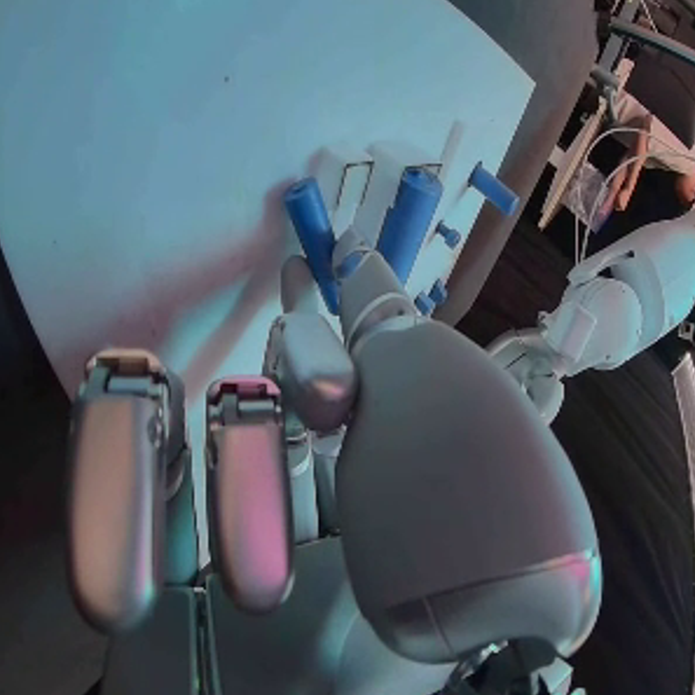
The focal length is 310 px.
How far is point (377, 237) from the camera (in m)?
0.16
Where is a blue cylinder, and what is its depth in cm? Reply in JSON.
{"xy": [420, 193], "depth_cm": 14.1}
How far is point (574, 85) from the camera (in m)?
0.39
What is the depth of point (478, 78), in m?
0.17
